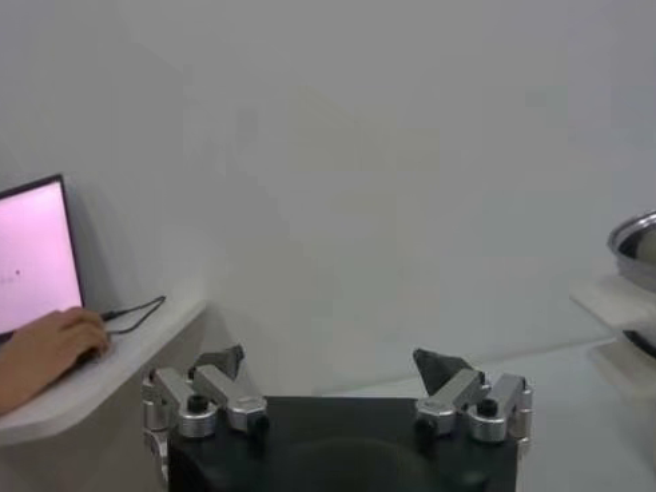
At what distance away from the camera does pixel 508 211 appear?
63.0cm

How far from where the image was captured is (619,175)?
0.606 meters

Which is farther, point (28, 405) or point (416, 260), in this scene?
point (416, 260)

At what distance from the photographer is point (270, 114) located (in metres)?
0.641

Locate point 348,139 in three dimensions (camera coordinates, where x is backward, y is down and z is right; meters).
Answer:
(-0.635, -0.152, 0.028)

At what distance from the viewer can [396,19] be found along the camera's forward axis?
1.953 feet

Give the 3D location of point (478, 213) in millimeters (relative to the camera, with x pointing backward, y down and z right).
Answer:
(-634, -47, 215)

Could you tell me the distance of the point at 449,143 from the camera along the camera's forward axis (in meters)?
0.620

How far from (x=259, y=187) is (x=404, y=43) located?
0.938 feet

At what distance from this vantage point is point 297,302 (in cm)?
69.0

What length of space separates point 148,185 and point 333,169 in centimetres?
29.4

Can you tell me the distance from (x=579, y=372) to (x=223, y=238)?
53.5cm

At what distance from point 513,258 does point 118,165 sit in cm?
62.1

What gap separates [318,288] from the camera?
0.681m

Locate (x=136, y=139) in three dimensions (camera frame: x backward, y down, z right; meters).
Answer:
(-0.673, -0.165, -0.298)

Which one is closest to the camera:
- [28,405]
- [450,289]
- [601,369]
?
[601,369]

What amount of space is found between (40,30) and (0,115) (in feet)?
0.512

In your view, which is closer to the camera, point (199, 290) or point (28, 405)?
point (28, 405)

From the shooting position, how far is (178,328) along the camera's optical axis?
599 mm

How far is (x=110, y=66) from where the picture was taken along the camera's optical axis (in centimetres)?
65.6

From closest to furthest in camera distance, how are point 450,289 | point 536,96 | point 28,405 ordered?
1. point 28,405
2. point 536,96
3. point 450,289

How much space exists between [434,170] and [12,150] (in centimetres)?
68.0

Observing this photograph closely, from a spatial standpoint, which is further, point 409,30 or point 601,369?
point 409,30
